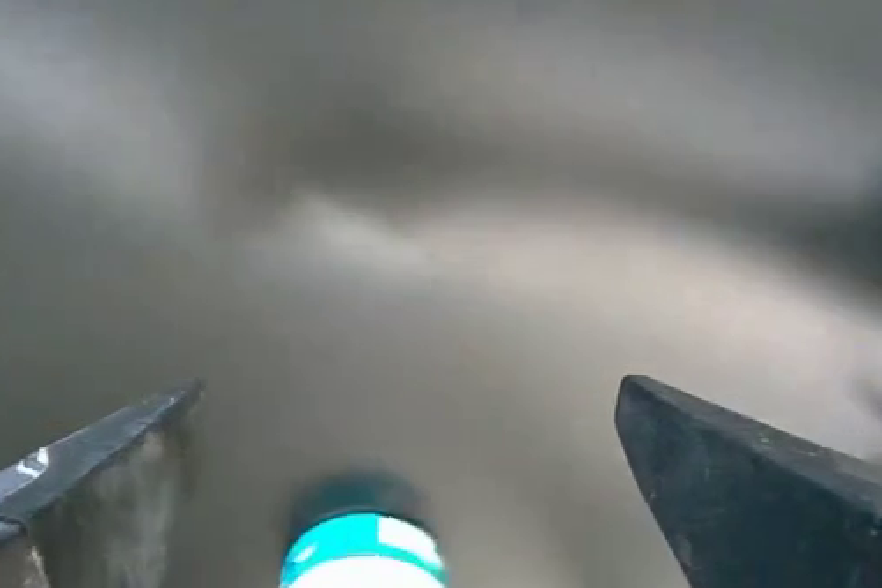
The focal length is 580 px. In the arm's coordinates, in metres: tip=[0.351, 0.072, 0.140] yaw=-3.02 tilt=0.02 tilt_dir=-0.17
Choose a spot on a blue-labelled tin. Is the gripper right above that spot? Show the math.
Blue-labelled tin: at (361, 569)
Spot straight below the gripper: (407, 233)
Error right in the picture ≈ -0.019 m
Error up in the picture ≈ -0.159 m
Picture right, in the arm's axes = (cos(yaw), sin(yaw)) = (cos(-3.02), sin(-3.02)) = (-0.993, -0.121)
Picture up, in the arm's axes = (-sin(yaw), cos(yaw)) = (0.121, -0.993)
Move = error right × picture right + error up × picture up = -0.019 × (-0.993, -0.121) + (-0.159) × (0.121, -0.993) = (0.000, 0.160) m
New position = tip + move = (0.351, 0.072) + (0.000, 0.160) = (0.351, 0.232) m
Length of the move = √(0.000² + 0.160²) = 0.160 m
Lined up (within 0.02 m)? 0.160 ≥ 0.02, so no
